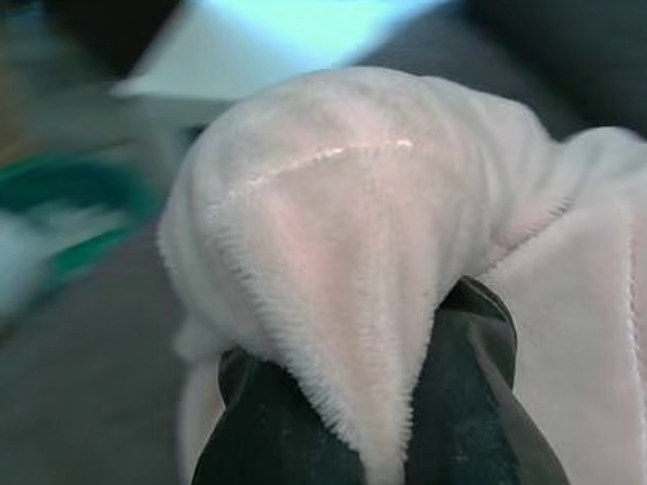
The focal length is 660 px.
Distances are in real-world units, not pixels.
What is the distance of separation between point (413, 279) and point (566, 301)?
52 millimetres

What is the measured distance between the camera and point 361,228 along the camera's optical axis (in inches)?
2.64

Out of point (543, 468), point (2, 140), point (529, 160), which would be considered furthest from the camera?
point (2, 140)

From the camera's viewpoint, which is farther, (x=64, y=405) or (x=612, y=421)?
(x=64, y=405)

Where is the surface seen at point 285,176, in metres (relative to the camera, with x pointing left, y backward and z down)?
(0.004, -0.067, -0.007)

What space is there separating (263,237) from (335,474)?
23 mm

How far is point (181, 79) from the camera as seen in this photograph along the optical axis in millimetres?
910

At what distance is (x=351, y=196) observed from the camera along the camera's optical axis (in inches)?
2.69

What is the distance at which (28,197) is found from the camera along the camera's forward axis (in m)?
0.917

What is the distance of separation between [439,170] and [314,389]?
0.111 ft

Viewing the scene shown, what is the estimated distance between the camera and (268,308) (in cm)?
6.2

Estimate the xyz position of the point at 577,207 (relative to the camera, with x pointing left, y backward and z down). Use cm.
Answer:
(-4.4, -11.2, -0.6)

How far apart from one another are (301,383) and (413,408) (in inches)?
0.44

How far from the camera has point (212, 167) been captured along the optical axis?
70 millimetres

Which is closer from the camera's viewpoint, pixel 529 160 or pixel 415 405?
pixel 415 405

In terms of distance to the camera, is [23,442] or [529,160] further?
[23,442]

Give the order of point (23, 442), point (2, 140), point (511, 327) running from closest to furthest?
point (511, 327) < point (23, 442) < point (2, 140)

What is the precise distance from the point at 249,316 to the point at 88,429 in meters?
0.249

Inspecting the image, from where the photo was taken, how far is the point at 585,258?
111mm

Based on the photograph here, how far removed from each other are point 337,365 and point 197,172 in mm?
27

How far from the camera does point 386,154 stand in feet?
0.238

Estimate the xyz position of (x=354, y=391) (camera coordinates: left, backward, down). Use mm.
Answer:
(-3, -60, 14)

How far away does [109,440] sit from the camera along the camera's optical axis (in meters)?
0.279
